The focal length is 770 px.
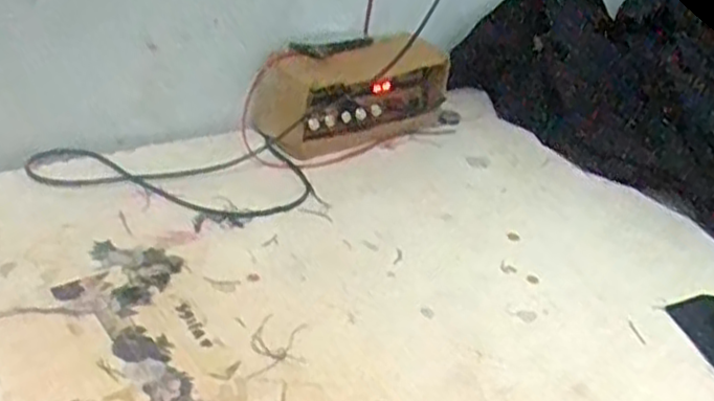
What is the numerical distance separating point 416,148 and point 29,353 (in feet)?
1.328

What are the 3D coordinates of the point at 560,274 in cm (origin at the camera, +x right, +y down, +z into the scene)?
(15.7, 5.7, 59.3)

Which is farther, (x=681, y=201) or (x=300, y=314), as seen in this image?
(x=681, y=201)

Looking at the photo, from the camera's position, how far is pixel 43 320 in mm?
489

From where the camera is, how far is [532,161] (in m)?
0.753

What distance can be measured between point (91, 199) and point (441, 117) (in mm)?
361

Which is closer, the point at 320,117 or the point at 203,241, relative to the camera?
the point at 203,241

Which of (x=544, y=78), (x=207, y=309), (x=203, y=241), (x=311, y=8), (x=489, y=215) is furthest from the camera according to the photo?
(x=544, y=78)

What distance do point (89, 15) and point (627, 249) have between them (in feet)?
1.483

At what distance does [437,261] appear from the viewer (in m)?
0.589

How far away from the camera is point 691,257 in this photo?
62.1cm

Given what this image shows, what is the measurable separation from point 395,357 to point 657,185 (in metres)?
0.362

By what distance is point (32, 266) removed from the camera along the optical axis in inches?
20.86

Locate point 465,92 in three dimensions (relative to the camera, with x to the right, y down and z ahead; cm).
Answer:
(11.9, -11.9, 84.9)

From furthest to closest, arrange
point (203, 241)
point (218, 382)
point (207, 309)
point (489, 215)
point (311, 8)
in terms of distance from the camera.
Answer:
point (311, 8), point (489, 215), point (203, 241), point (207, 309), point (218, 382)

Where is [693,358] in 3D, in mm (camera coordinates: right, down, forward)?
(228, 107, 522)

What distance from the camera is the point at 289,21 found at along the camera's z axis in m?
0.726

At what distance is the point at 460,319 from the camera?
20.93 inches

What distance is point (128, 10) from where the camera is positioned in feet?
1.934

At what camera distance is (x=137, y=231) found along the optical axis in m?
0.579

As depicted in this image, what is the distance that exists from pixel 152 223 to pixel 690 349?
15.66 inches

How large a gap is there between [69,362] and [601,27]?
0.655m

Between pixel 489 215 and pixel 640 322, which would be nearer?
pixel 640 322
